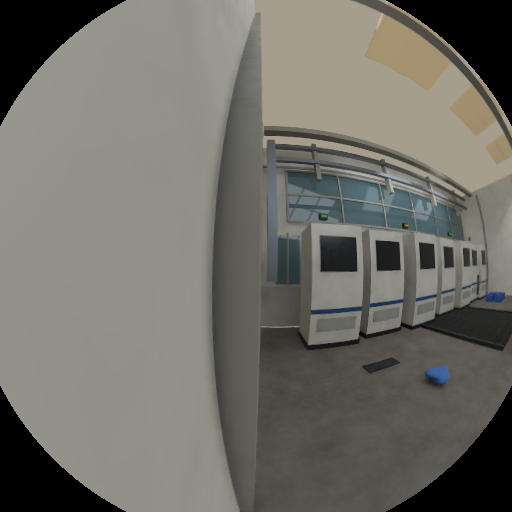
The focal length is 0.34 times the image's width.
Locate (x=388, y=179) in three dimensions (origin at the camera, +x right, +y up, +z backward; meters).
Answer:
(3.419, 1.974, -3.232)

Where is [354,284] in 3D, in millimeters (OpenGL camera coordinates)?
(1459, -422, -2254)

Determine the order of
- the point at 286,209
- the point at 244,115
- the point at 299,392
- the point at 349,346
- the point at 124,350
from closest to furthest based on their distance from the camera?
the point at 124,350 < the point at 244,115 < the point at 299,392 < the point at 349,346 < the point at 286,209

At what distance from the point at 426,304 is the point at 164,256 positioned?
4084mm

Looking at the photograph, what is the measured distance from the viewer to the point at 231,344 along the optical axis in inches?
7.84

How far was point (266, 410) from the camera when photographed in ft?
3.292

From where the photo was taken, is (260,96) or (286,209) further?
(286,209)

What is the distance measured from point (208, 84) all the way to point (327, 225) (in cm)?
249.3

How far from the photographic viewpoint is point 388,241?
2401 mm

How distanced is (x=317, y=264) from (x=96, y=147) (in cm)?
245.0

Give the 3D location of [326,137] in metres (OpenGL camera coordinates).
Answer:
(1.528, 2.569, -2.919)

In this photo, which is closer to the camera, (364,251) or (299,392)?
(299,392)

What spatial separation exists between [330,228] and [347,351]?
1.812 meters

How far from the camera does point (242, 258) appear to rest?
0.684 feet

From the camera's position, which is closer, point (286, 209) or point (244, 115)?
point (244, 115)

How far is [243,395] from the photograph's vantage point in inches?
7.51

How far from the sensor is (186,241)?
0.132 meters

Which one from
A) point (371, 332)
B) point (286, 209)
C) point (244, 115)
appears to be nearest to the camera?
point (244, 115)

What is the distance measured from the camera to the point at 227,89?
200 mm

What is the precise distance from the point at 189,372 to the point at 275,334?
10.222ft

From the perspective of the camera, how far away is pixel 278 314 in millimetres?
3394

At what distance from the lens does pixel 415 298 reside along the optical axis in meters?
2.172

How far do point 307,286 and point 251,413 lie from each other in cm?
246.3
